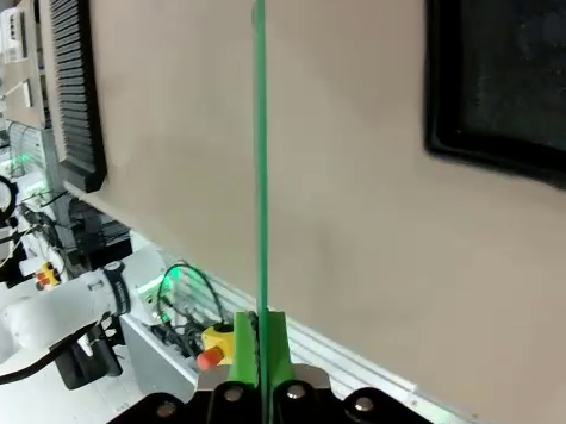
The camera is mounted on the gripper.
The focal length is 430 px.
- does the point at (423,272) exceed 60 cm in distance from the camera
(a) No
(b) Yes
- (a)
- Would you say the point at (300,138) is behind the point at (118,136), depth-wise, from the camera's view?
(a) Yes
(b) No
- (b)
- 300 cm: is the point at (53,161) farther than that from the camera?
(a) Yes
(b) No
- (b)
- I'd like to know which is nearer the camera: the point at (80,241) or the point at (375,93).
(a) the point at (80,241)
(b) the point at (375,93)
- (b)
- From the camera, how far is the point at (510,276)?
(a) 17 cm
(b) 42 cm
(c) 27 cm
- (c)
